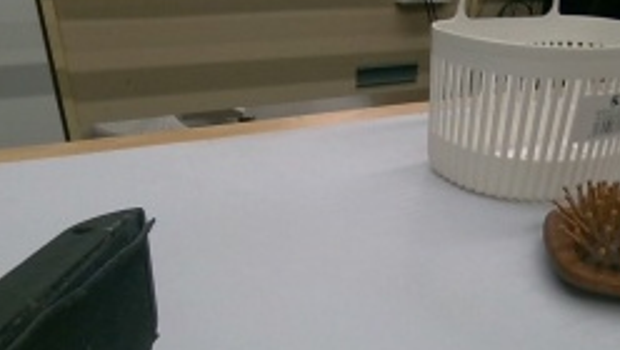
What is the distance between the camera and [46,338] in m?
0.063

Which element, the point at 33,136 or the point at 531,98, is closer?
the point at 531,98

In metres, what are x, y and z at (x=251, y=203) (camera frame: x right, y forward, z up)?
(-0.036, 0.345, -0.018)

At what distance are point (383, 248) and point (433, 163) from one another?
0.108 meters

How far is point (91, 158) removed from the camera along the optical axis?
0.415 metres

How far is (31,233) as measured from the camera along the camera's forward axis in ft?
1.020

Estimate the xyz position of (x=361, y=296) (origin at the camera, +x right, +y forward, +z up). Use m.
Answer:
(0.025, 0.254, -0.058)

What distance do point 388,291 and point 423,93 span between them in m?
1.568

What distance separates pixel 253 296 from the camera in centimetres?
25.6

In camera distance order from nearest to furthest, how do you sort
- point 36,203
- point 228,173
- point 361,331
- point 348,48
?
point 361,331, point 36,203, point 228,173, point 348,48

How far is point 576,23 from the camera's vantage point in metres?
0.405

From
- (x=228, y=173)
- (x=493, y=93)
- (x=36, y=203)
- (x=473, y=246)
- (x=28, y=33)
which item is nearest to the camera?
(x=473, y=246)

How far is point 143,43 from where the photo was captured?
4.581 ft

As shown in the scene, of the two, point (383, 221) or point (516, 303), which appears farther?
point (383, 221)

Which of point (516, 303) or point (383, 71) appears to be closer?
point (516, 303)

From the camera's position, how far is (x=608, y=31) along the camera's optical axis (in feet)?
1.292

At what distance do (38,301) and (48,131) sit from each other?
1439 millimetres

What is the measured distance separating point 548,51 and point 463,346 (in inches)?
6.82

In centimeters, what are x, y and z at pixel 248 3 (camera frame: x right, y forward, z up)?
(-15.5, 143.3, 44.3)

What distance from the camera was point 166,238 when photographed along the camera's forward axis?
1.004 feet

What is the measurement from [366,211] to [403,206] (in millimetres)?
26

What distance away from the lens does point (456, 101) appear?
0.340 metres

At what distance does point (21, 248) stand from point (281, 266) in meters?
0.140
